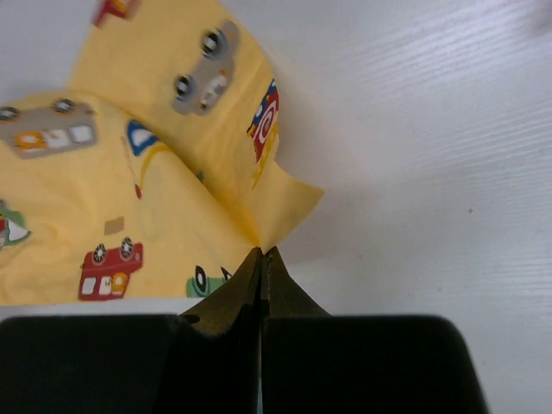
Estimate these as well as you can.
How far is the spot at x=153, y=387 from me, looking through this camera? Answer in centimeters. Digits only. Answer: 3
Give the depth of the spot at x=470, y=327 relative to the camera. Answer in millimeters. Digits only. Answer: 253
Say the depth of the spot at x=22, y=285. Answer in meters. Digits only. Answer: 0.36
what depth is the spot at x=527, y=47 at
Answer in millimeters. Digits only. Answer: 201
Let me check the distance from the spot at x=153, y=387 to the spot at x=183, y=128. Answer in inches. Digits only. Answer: 11
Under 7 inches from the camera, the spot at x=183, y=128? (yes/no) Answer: No
